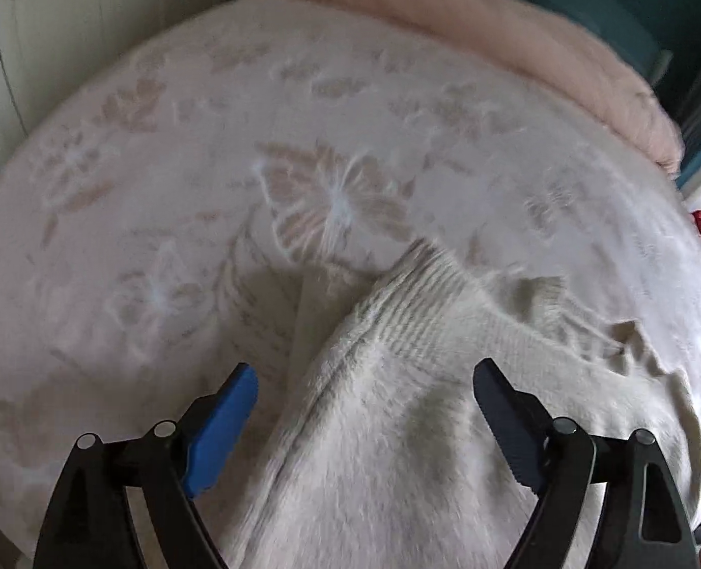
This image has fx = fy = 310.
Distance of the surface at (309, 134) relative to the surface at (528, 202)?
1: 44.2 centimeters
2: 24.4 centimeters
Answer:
2
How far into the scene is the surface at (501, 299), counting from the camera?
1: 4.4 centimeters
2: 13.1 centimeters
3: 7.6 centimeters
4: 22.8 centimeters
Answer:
4
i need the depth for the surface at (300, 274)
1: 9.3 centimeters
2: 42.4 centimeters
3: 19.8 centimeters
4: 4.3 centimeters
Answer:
3
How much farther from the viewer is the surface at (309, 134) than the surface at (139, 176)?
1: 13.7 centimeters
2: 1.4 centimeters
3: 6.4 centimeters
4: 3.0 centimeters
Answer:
3
